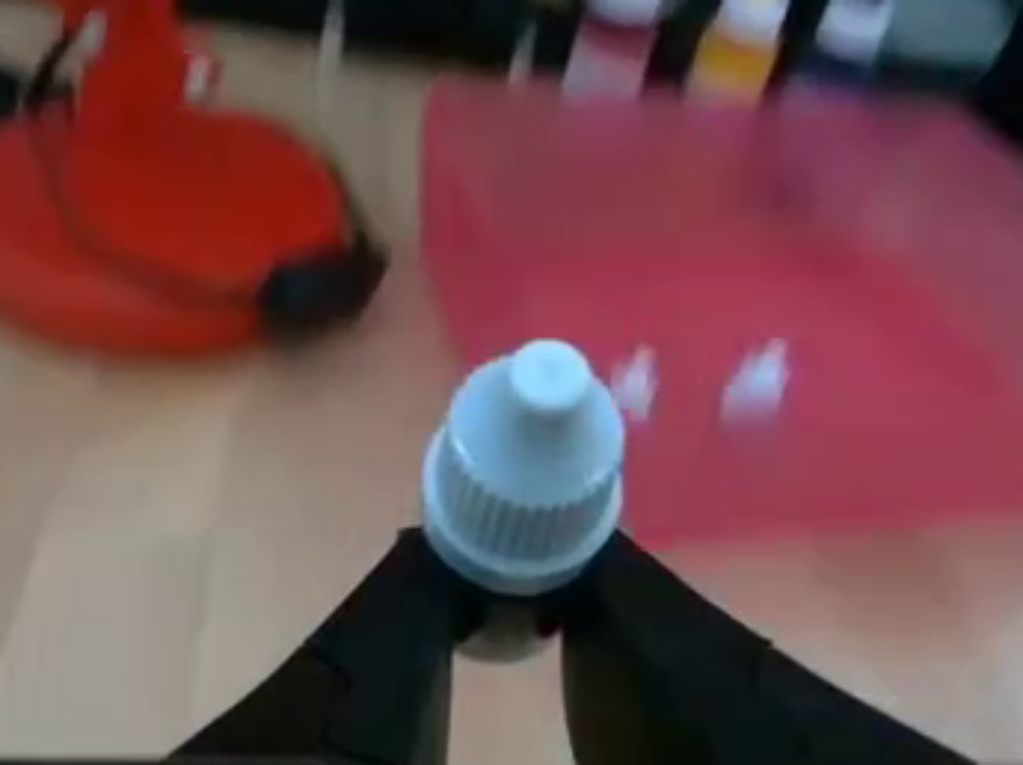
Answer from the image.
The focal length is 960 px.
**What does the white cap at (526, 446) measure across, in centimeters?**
1.7 centimeters.

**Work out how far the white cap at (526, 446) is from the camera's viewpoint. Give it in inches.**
3.0 inches.

